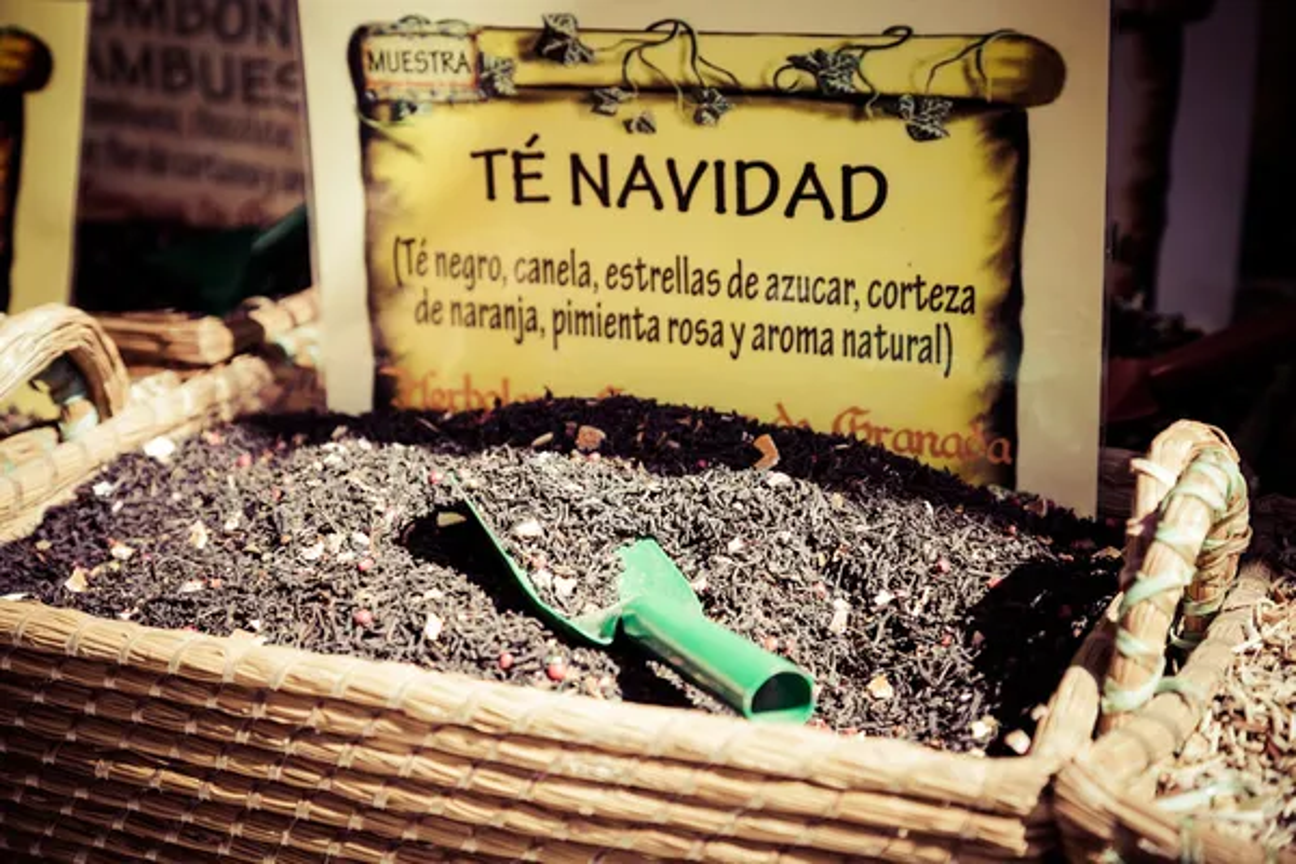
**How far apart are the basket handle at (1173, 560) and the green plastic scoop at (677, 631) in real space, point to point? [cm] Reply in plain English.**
The segment joining the basket handle at (1173, 560) and the green plastic scoop at (677, 631) has a length of 16.9 centimetres.

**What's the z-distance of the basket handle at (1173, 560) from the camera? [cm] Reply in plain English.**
Relative to the camera, the basket handle at (1173, 560) sits at a depth of 61.7 centimetres.

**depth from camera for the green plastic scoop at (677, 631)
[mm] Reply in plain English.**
The depth of the green plastic scoop at (677, 631) is 683 millimetres.

